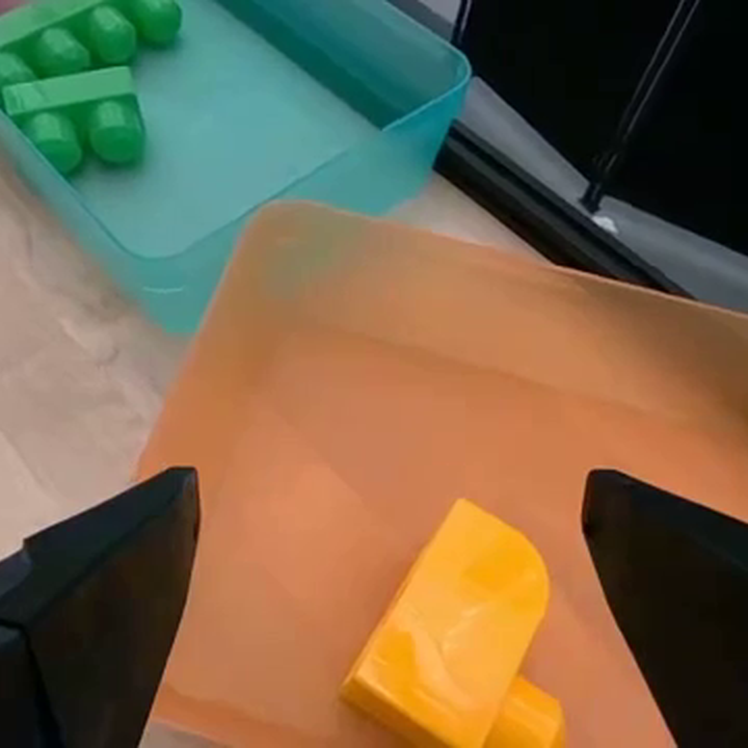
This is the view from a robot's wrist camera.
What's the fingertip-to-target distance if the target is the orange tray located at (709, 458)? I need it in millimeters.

234

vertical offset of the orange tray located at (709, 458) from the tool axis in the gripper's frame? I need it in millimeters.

down 78

